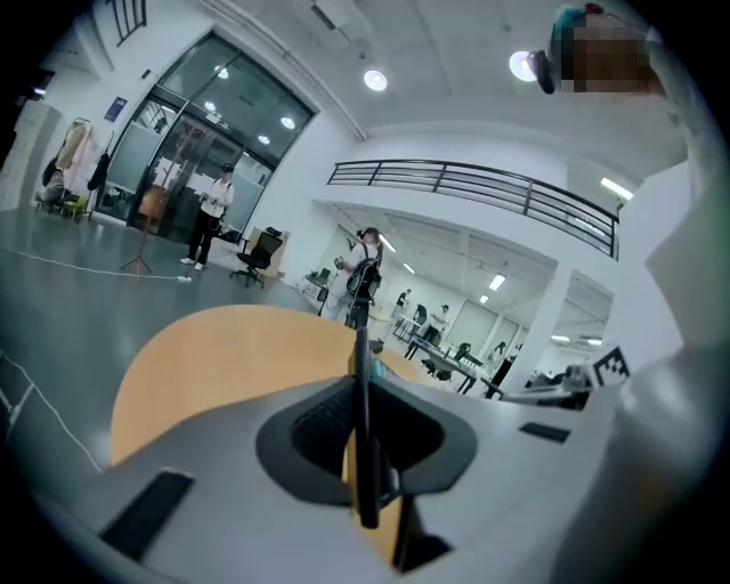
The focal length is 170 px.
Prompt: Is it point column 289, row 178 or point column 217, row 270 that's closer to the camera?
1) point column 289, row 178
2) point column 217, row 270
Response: 2)

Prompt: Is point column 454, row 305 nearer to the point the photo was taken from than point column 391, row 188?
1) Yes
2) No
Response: 2)

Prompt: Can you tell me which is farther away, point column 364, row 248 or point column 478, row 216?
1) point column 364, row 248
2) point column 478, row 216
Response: 2)

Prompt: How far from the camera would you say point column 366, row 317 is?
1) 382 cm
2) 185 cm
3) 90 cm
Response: 2)

